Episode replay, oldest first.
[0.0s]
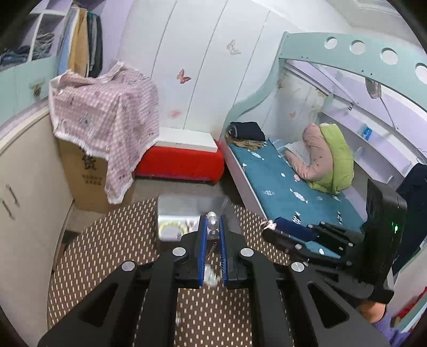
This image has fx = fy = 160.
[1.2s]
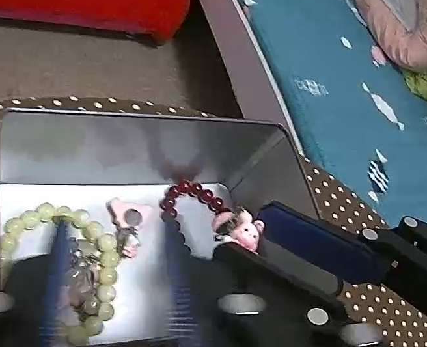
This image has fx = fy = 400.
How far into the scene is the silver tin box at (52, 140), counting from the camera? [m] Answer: Approx. 0.16 m.
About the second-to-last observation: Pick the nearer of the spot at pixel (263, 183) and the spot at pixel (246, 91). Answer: The spot at pixel (263, 183).
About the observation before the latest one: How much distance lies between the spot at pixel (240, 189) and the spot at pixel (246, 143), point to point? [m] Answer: Approx. 0.47 m.
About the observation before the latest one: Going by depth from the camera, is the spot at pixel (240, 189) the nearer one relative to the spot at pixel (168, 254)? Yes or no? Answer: No.
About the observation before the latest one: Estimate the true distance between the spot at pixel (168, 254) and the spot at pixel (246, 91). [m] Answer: Approx. 1.62 m.
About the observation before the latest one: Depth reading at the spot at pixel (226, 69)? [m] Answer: Approx. 1.24 m.
